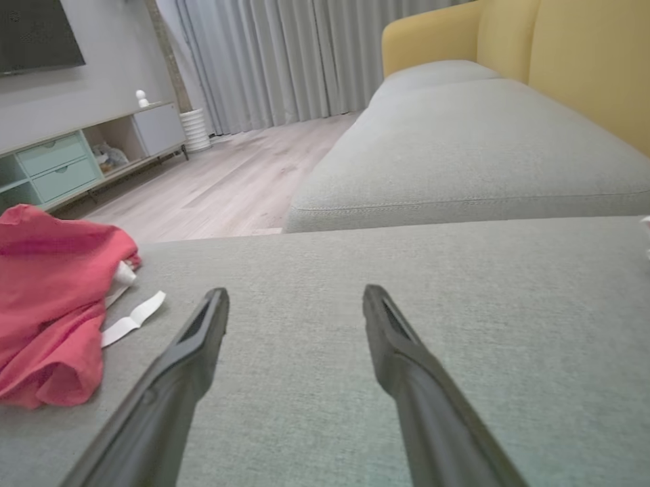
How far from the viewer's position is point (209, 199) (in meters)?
1.814

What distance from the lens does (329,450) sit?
0.476 ft

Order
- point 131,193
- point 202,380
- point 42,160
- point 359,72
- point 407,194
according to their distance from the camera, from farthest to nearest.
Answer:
point 359,72, point 131,193, point 42,160, point 407,194, point 202,380

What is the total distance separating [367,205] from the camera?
1.717 feet

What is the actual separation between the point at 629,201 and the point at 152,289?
56.1 cm

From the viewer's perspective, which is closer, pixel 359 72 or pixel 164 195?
pixel 164 195

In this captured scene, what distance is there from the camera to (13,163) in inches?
63.44

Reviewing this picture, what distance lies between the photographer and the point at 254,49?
338.9 cm

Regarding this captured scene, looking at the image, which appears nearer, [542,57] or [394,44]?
[542,57]

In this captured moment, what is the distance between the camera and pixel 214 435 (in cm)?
15.8

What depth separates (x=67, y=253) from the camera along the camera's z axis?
28.1cm

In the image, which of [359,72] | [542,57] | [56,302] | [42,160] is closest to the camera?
[56,302]

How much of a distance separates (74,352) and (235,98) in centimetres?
389.1

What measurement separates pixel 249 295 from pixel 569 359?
0.676 feet

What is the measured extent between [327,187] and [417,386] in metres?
0.524

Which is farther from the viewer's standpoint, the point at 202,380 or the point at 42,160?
the point at 42,160

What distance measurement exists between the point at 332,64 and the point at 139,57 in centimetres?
173.9

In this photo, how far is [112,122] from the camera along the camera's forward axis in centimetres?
237.3

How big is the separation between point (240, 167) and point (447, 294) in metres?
2.259

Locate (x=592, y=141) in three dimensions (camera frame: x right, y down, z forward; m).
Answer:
(0.403, -0.153, 0.546)

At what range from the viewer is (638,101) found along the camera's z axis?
2.038 feet

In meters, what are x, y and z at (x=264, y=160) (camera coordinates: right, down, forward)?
(-0.428, -0.580, 2.362)

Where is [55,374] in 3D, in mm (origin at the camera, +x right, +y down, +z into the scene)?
(-168, 81, 184)
